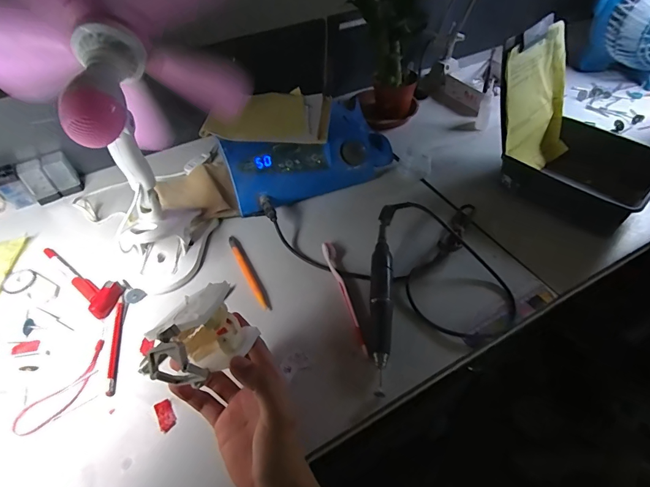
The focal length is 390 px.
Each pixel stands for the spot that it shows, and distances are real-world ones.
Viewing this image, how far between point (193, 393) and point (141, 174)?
0.798ft

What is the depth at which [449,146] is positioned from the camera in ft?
2.226

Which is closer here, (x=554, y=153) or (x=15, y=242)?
(x=15, y=242)

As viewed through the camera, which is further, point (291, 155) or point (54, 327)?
point (291, 155)

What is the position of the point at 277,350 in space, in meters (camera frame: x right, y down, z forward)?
(-0.052, 0.116, 0.418)

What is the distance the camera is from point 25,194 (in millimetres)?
574

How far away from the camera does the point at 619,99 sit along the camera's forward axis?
759 millimetres

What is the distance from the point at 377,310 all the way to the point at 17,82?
51.5 cm

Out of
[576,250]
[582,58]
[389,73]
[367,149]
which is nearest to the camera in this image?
[576,250]

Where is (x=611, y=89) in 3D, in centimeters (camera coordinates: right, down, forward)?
(57.3, -30.8, 77.2)

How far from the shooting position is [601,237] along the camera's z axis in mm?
508

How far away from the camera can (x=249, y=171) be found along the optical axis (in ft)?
1.749

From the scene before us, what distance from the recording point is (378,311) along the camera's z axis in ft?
1.420

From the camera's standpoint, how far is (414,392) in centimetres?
40.1

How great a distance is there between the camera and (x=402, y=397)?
1.297 ft

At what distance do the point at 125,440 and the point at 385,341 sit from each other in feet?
0.892

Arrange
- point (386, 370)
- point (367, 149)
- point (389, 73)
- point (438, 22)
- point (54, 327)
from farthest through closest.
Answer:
1. point (438, 22)
2. point (389, 73)
3. point (367, 149)
4. point (54, 327)
5. point (386, 370)

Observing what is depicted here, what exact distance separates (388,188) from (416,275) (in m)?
0.169

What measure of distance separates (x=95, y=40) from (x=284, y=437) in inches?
15.65

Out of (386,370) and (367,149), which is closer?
(386,370)

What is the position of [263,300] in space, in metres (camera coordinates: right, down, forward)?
(-0.074, 0.068, 0.465)

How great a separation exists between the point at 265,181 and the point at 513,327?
36.3 cm

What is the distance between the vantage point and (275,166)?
0.548 metres
